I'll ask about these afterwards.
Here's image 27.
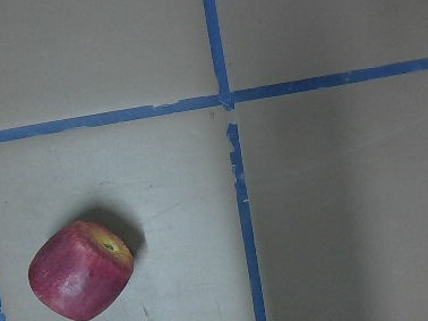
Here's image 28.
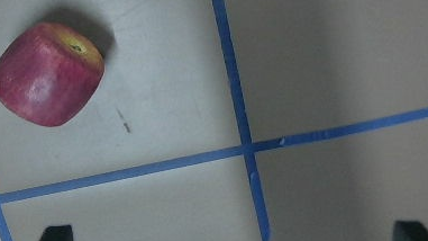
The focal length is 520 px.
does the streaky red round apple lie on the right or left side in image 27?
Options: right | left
left
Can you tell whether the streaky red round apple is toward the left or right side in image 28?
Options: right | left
left
